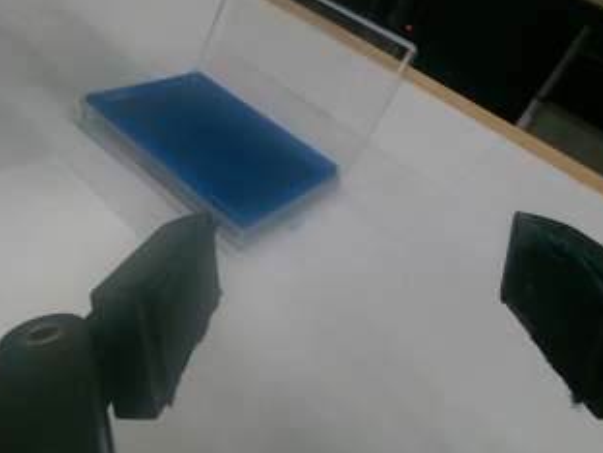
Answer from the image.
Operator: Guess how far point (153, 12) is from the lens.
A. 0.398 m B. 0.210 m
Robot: A. 0.398 m
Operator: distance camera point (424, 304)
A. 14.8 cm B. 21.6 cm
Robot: B. 21.6 cm
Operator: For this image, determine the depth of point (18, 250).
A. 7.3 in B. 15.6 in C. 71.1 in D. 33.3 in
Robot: A. 7.3 in
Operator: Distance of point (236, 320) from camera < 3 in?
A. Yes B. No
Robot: B. No
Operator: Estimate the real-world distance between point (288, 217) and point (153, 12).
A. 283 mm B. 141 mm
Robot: A. 283 mm
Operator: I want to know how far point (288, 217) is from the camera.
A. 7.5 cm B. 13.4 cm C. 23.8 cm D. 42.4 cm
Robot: C. 23.8 cm
